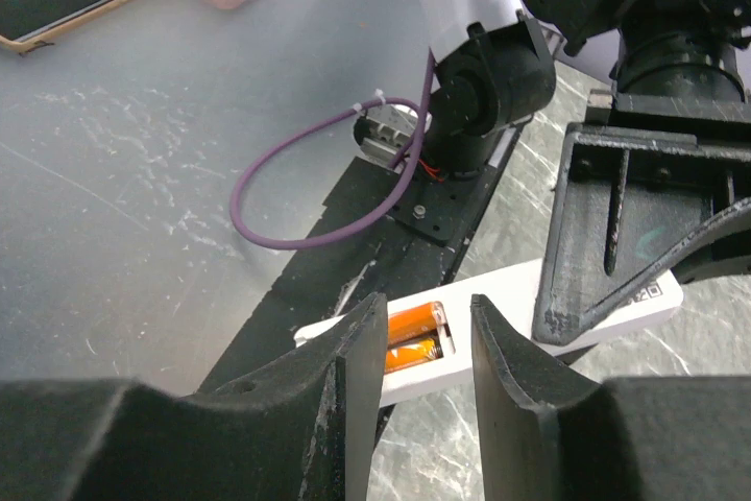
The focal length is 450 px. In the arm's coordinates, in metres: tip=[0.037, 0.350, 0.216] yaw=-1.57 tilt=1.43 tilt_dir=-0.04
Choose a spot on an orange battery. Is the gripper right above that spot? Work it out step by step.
Orange battery: at (412, 323)
Going straight down, the gripper lands at: (411, 335)
Error right in the picture ≈ 0.000 m
Error up in the picture ≈ 0.005 m
Picture right, in the arm's axes = (cos(yaw), sin(yaw)) = (cos(-1.57), sin(-1.57)) = (0.001, -1.000)
Picture up, in the arm's axes = (-sin(yaw), cos(yaw)) = (1.000, 0.001)
Move = error right * picture right + error up * picture up = 0.000 * (0.001, -1.000) + 0.005 * (1.000, 0.001) = (0.005, 0.000) m
New position = tip + move = (0.037, 0.350) + (0.005, 0.000) = (0.042, 0.350) m
Length of the move = sqrt(0.005^2 + 0.000^2) = 0.005 m
Lined up (within 0.02 m)? 0.005 < 0.02, so yes
